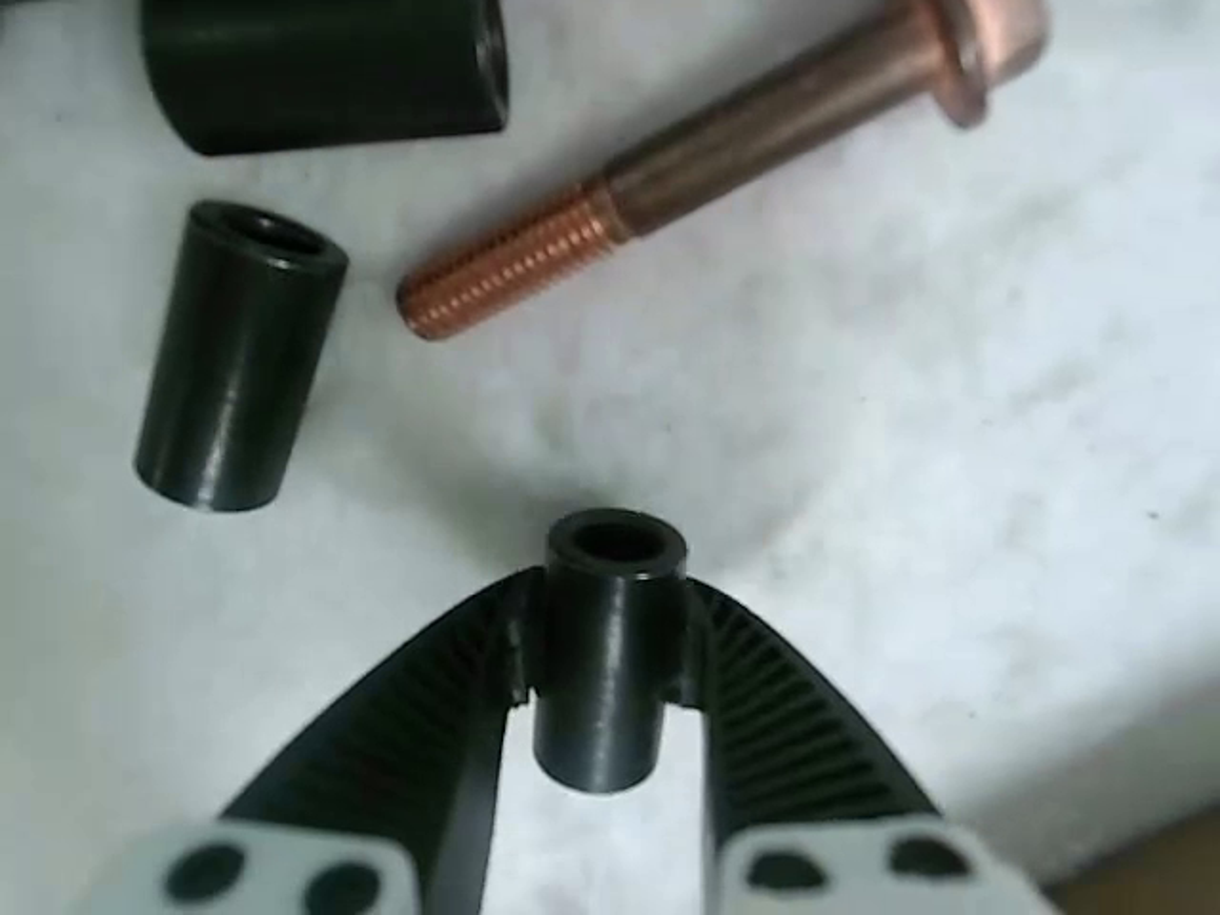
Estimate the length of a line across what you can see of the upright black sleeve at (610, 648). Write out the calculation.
Real span ≈ 4.0 cm
Endpoints: (607, 794), (613, 510)
Span in the image = sqrt((613 - 607)^2 + (794 - 510)^2) = 284 px
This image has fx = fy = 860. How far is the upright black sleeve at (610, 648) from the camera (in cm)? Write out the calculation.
Depth = focal length * real span / span in the image = 860 * 4.0 / 284 = 12.1 cm
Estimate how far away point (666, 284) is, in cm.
11.6
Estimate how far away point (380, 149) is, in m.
0.108
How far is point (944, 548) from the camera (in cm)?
13.1
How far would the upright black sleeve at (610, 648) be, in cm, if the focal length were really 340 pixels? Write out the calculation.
Depth = focal length * real span / span in the image = 340 * 4.0 / 284 = 4.8 cm
